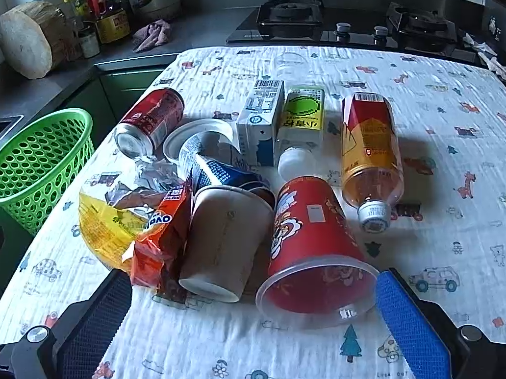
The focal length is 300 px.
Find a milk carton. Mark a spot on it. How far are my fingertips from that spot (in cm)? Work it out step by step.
Where the fingertips would meet: pixel (253, 269), depth ≈ 12.9 cm
Milk carton: pixel (258, 119), depth ≈ 32.8 cm
Forward = object depth - fingertip depth = 32.8 - 12.9 = 19.9 cm
Right of the fingertips ≈ 0.7 cm
Down from the fingertips ≈ -11.1 cm
Distance = √(forward² + right² + down²) = √(19.9² + 0.7² + (-11.1)²) = 22.8 cm
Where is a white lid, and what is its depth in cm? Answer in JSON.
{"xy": [375, 212], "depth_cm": 24.5}
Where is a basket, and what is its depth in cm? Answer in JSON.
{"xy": [35, 168], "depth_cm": 56.8}
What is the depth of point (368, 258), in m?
0.26
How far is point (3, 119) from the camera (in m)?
0.67
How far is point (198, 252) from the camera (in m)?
0.23
